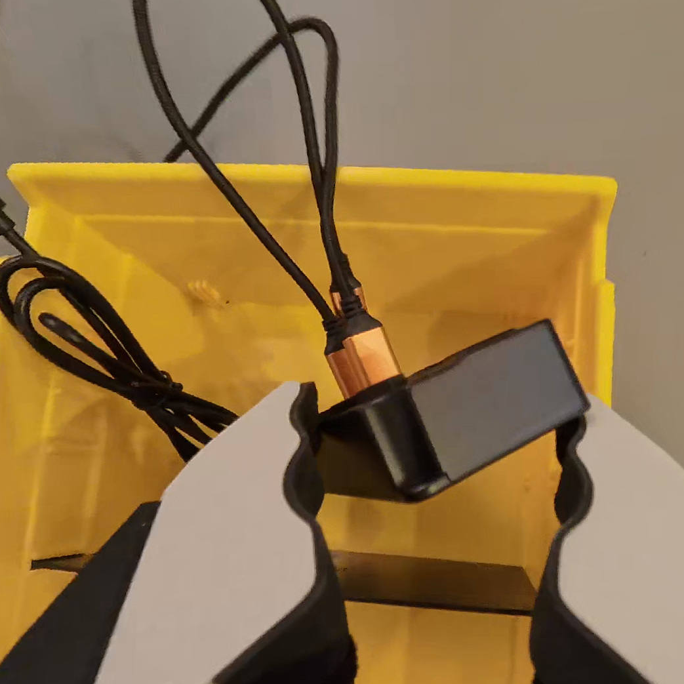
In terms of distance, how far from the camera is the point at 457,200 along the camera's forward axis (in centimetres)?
18.7

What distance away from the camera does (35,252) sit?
0.22 m

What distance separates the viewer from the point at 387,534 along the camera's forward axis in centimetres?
25.1

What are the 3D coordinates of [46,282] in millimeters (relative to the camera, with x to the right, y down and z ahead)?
(-101, -18, 217)

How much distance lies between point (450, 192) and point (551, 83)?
0.533 feet

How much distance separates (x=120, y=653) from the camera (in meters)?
0.07

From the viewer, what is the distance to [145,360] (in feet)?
0.76

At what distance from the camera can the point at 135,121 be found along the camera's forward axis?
1.166ft

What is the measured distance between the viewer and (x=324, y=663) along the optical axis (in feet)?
0.22

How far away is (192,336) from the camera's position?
304 mm

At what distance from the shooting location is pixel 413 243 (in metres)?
0.22

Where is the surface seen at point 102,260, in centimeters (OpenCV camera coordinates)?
(-9.6, -3.1, 25.5)

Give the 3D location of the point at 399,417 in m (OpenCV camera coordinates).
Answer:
(0.012, 0.015, 0.102)
